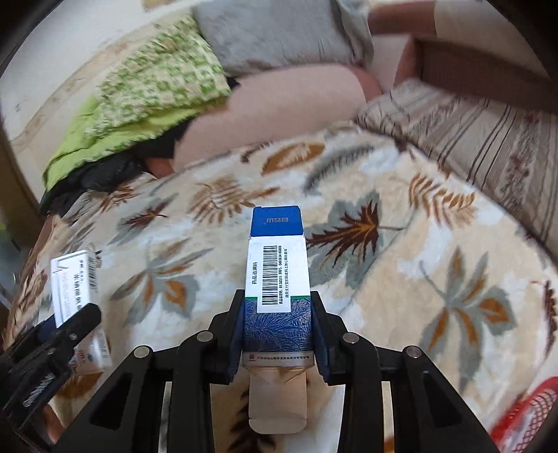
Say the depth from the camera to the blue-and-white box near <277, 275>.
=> ~4.5 in
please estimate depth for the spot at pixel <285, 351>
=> ~3.6 in
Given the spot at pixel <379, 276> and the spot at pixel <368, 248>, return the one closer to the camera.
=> The spot at pixel <379, 276>
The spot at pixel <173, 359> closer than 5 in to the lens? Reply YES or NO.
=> YES
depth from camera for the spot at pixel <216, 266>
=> ~10.1 in
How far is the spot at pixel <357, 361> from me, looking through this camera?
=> ~2.5 in
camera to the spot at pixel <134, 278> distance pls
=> ~10.2 in
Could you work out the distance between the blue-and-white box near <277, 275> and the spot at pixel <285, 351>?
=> ~1.6 in
